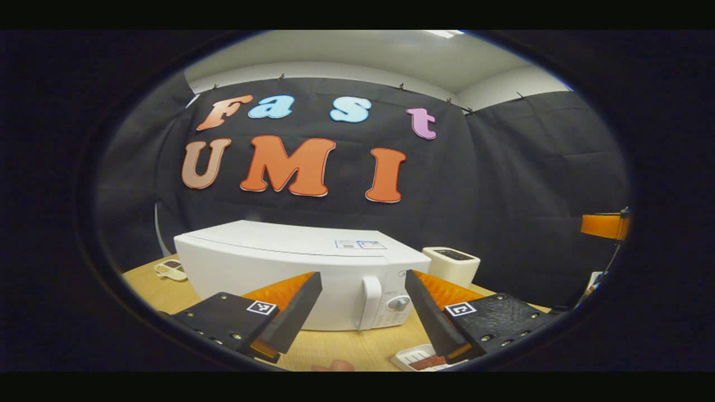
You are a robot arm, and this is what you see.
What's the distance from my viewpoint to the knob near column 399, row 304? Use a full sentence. The image puts the knob near column 399, row 304 at a depth of 24.4 cm.
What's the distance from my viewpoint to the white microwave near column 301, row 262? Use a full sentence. The image puts the white microwave near column 301, row 262 at a depth of 21.0 cm.
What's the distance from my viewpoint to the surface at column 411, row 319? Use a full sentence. The image puts the surface at column 411, row 319 at a depth of 29.3 cm.
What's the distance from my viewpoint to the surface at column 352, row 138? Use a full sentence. The image puts the surface at column 352, row 138 at a depth of 70.0 cm.
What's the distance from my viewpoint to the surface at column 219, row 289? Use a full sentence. The image puts the surface at column 219, row 289 at a depth of 18.3 cm.
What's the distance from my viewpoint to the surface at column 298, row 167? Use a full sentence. The image puts the surface at column 298, row 167 at a depth of 66.3 cm.
